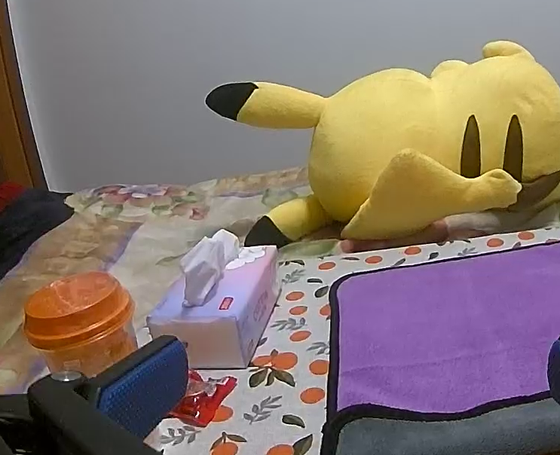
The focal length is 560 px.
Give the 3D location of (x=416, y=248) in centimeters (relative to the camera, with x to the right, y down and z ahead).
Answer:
(16.9, 2.7, 68.3)

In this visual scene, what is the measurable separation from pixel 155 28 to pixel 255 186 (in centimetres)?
99.6

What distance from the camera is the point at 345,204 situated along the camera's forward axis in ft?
2.549

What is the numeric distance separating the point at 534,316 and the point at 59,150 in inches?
75.72

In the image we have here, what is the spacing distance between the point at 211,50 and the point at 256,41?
6.21 inches

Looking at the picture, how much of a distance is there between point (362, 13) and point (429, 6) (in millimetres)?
221

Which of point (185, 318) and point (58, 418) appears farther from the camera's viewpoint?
point (185, 318)

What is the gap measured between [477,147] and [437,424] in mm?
469

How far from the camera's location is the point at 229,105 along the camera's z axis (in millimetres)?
790

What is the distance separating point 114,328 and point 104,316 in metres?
0.011

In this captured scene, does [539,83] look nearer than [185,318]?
No

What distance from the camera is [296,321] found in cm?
57.4

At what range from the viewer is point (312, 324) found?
56.3 cm

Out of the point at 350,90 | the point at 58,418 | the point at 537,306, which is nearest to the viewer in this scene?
the point at 58,418

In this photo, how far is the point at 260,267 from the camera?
57.9 cm

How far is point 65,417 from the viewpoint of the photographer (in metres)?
0.085

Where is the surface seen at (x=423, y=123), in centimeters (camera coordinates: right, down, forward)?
(19.2, -14.1, 73.5)

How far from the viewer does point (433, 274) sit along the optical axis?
601 mm

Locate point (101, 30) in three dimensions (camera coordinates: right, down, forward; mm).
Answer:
(-652, -682, 1836)

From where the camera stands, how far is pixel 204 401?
46.1 cm

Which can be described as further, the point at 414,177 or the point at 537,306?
the point at 414,177

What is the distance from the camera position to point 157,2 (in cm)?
177.8

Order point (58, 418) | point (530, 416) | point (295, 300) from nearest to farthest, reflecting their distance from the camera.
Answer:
point (58, 418) → point (530, 416) → point (295, 300)
